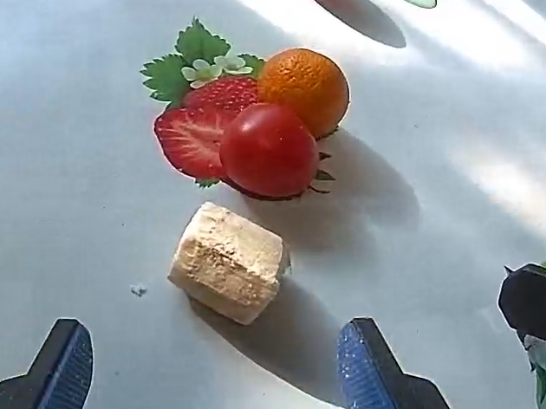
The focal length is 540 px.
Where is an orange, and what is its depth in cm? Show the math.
Pixel: (300, 78)
Edge pixels: (268, 60), (345, 112)
Span in the image = √((345 - 268)² + (112 - 60)²) = 93 px
Physical span ≈ 3.5 cm
Distance = focal length · physical span / span in the image = 540 · 3.5 / 93 = 20.3 cm
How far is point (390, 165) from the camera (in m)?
0.211
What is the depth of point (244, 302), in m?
0.146
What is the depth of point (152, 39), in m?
0.226
